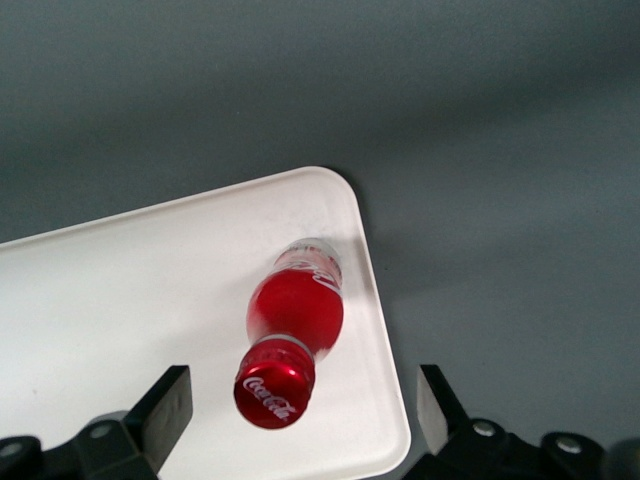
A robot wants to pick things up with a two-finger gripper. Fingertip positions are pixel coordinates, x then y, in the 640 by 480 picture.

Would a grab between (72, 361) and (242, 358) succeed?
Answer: No

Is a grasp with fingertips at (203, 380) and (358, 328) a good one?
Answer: Yes

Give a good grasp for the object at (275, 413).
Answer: [[222, 342], [337, 367]]

